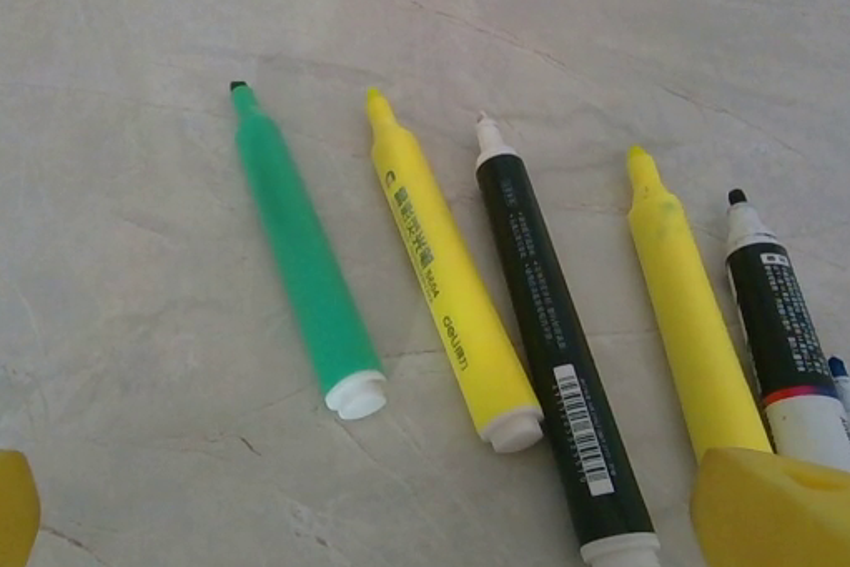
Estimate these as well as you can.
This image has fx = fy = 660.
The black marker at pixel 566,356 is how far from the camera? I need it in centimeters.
Estimated at 15 cm.

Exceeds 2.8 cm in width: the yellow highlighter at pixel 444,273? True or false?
False

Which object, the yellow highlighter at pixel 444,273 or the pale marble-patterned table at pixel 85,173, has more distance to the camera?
That would be the pale marble-patterned table.

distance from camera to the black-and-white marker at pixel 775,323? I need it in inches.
Roughly 6 in.

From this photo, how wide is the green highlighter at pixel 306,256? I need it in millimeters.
Approximately 15 mm.

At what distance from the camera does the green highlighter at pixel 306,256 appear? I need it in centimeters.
I'd say 17 cm.

